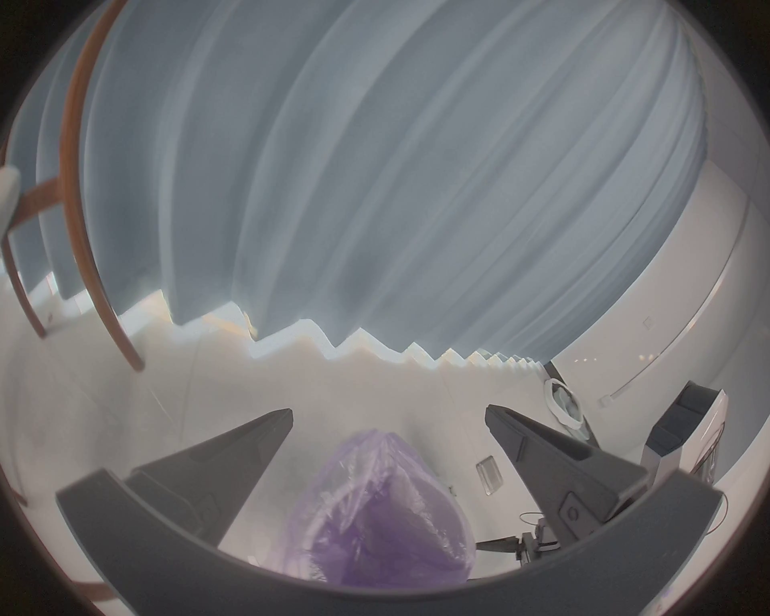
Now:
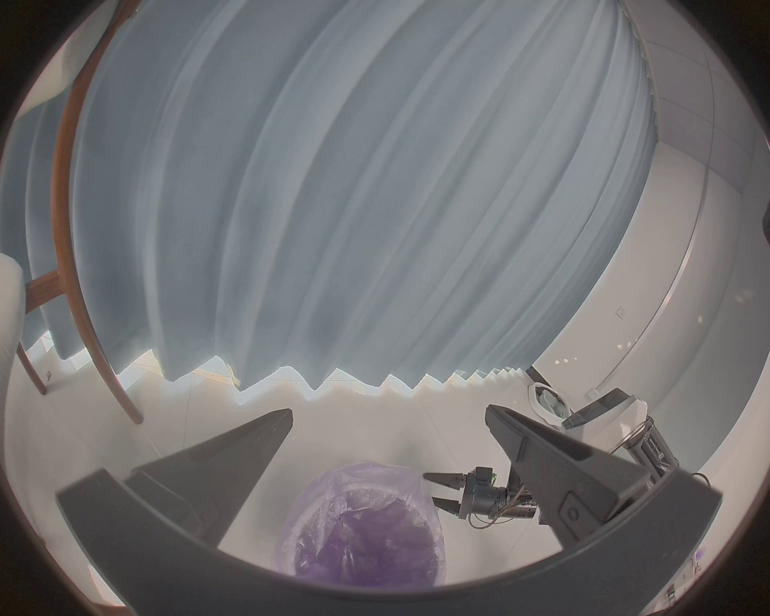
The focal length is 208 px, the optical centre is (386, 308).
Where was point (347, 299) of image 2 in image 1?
[388, 248]
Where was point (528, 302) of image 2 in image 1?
[565, 289]
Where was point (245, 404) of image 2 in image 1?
[259, 359]
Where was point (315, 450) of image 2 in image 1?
[329, 415]
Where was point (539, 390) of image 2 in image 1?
[555, 387]
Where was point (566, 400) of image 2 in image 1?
[579, 402]
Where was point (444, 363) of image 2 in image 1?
[471, 338]
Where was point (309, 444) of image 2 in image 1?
[323, 407]
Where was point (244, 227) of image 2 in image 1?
[281, 150]
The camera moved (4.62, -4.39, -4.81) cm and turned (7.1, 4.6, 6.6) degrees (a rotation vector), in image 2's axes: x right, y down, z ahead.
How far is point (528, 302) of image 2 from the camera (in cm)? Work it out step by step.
Match in image 1: (565, 289)
Lens distortion: too large to triangulate
Depth by eye ≈ 82.4 cm
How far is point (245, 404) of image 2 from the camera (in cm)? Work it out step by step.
Match in image 1: (259, 359)
Lens distortion: too large to triangulate
Depth by eye ≈ 46.5 cm
